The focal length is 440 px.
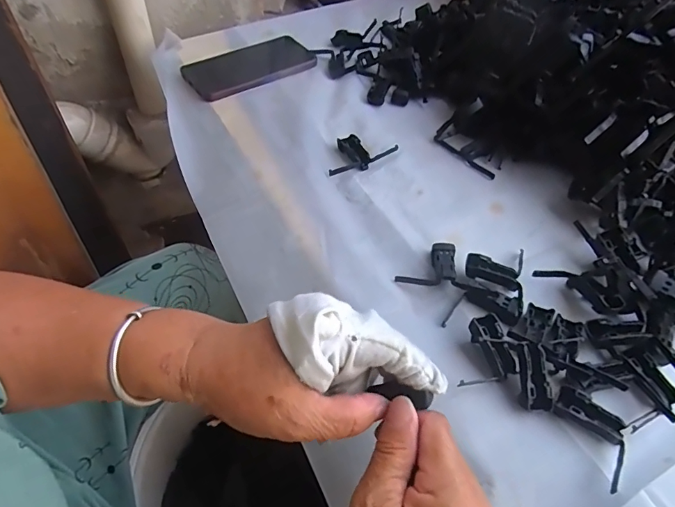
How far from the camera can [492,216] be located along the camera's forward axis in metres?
0.433

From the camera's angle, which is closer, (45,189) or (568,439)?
(568,439)

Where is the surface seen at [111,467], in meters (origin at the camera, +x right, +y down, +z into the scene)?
(-0.203, 0.192, 0.393)

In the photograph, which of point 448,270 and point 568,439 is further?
point 448,270

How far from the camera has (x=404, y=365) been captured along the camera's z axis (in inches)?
9.15

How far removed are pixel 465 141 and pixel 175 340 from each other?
1.268 ft

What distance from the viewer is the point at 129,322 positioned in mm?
252

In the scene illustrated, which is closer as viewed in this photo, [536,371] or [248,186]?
[536,371]

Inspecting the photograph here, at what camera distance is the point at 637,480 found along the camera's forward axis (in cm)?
28.2

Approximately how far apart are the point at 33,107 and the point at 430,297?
614mm

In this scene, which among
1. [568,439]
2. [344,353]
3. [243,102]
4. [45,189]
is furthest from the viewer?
[45,189]

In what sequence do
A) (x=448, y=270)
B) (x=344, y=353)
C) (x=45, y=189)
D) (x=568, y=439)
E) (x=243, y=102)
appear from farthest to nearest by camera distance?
(x=45, y=189) > (x=243, y=102) > (x=448, y=270) > (x=568, y=439) > (x=344, y=353)

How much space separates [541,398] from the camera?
0.311 metres

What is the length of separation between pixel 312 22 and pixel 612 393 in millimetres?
592

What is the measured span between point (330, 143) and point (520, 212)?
21.3cm

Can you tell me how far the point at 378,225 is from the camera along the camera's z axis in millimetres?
421

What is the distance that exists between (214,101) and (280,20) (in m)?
0.228

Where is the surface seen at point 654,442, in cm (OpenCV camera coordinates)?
(21.9, 13.1, 30.3)

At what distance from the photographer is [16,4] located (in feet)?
1.872

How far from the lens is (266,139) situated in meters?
0.469

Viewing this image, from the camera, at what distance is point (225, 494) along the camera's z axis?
53.4cm

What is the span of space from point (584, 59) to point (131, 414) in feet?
1.772

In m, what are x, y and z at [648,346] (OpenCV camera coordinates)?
(0.241, 0.072, 0.340)
